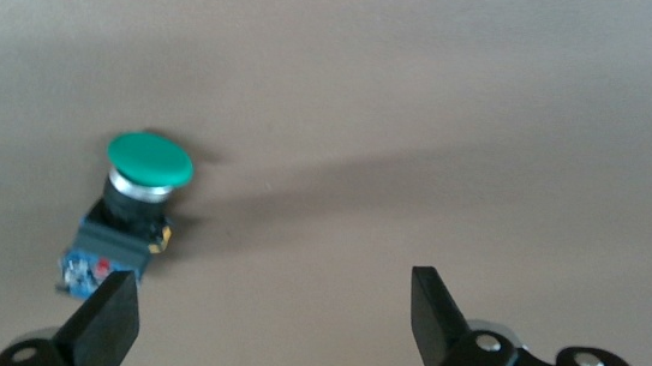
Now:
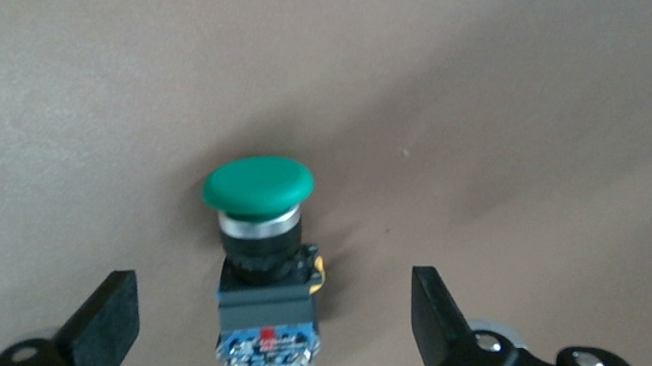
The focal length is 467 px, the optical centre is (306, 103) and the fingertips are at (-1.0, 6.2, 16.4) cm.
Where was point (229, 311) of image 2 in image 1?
[85, 236]
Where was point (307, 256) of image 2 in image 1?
[160, 224]
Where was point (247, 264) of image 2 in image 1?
[114, 209]
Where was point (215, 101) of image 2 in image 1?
[152, 84]
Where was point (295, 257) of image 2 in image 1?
[151, 221]
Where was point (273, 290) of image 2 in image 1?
[123, 236]
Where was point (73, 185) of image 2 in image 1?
[14, 88]
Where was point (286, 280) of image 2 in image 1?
[136, 233]
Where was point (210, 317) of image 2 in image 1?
[67, 233]
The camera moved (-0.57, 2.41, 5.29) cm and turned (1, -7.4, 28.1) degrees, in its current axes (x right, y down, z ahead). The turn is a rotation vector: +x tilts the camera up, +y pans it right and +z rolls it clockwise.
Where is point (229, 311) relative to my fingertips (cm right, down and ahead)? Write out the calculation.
Match in image 1: (85, 236)
Lens distortion: small
Without the rotation = (85, 236) rotated by (-1, 7.4, -28.1) degrees = (237, 311)
Disparity in x = 237 − 229 = 8 px, too small to triangulate
Depth ≈ 16.4 cm
Right of the camera = (x − centre x) × depth ÷ focal length = (229 − 306) × 16.4 ÷ 467 = -2.7 cm
Down from the camera = (y − centre y) × depth ÷ focal length = (311 − 103) × 16.4 ÷ 467 = 7.3 cm
From the fingertips = (right, down, depth) − fingertips = (-2.7, 7.3, 16.4) − (-1.0, 6.2, 16.4) = (-1.7, 1.1, 0.0) cm
Would the fingertips close on that exact spot? maybe
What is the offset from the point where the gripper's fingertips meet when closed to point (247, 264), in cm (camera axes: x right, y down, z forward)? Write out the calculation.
Match in image 1: (114, 209)
Lens distortion: small, but the point shifts too little to triangulate reliably
Depth ≈ 16.3 cm
Right of the camera = (x − centre x) × depth ÷ focal length = (247 − 306) × 16.3 ÷ 467 = -2.1 cm
Down from the camera = (y − centre y) × depth ÷ focal length = (264 − 103) × 16.3 ÷ 467 = 5.6 cm
From the fingertips = (right, down, depth) − fingertips = (-2.1, 5.6, 16.3) − (-1.0, 6.2, 16.4) = (-1.1, -0.6, -0.1) cm
Would the fingertips close on that exact spot? yes
